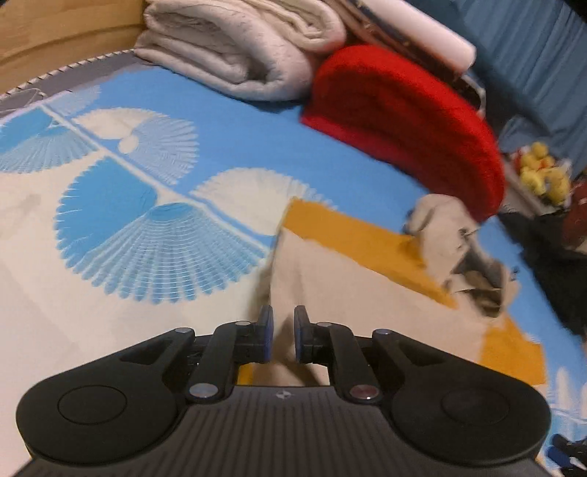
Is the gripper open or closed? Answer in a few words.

Open, at least partly

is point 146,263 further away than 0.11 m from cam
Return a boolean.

true

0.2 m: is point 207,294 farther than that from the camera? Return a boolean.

true

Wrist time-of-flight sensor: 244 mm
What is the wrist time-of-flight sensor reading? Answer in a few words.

244 mm

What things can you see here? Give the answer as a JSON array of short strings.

["black gripper", "blue and white patterned sheet", "beige cloth", "mustard yellow cloth", "red cushion-like item", "folded light grey blanket", "crumpled greyish cloth", "yellow plush-like items"]

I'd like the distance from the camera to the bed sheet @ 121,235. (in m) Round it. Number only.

0.26

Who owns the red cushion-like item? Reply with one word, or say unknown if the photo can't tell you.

Unknown

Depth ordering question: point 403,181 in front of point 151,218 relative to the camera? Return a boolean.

false

